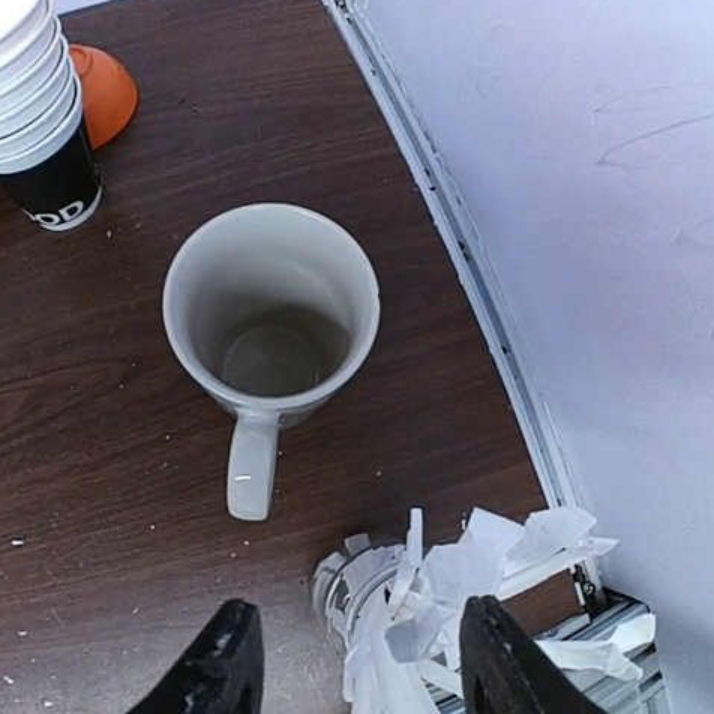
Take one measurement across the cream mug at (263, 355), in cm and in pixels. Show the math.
Real span ≈ 8.2 cm
Endpoints: (164, 294), (329, 397)
Span in pixels = √((329 − 164)² + (397 − 294)²) = 195 px
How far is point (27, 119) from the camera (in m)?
0.23
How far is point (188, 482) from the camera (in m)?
0.31
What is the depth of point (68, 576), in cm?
27.8
